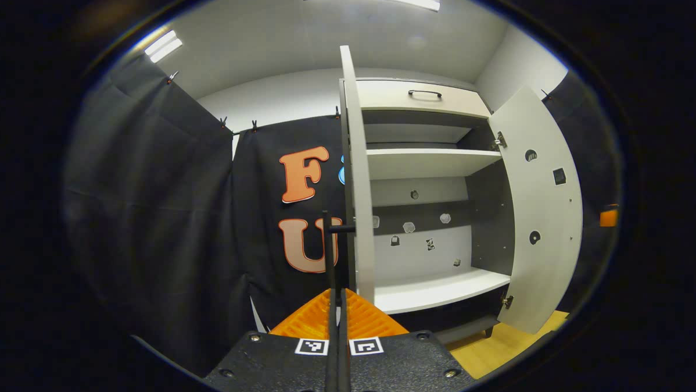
Measure how far point x=275, y=284 and the tall white shoe cabinet located at x=427, y=96 are from each other. Measure in centimetres. No need to be exact. Reply in plain English.
Answer: The straight-line distance between point x=275, y=284 and the tall white shoe cabinet located at x=427, y=96 is 55 cm.
Guess how far the tall white shoe cabinet located at x=427, y=96 is from the lens. Measure in centimetres. No need to be exact. Reply in plain English.
Answer: The tall white shoe cabinet located at x=427, y=96 appears at a camera distance of 20 cm.
Ranking point x=275, y=284 and point x=487, y=248 by distance from the camera, which comes out farther? Reply in plain English.
Answer: When point x=275, y=284 and point x=487, y=248 are compared by camera distance, the farther is point x=275, y=284.
What's the distance from my viewpoint to point x=305, y=190 in centimetres? No need to be exact. Reply in plain English.
Answer: The camera is separated from point x=305, y=190 by 42 cm.
Is point x=302, y=266 nearer the camera than point x=424, y=208 is? Return a boolean.
Answer: False
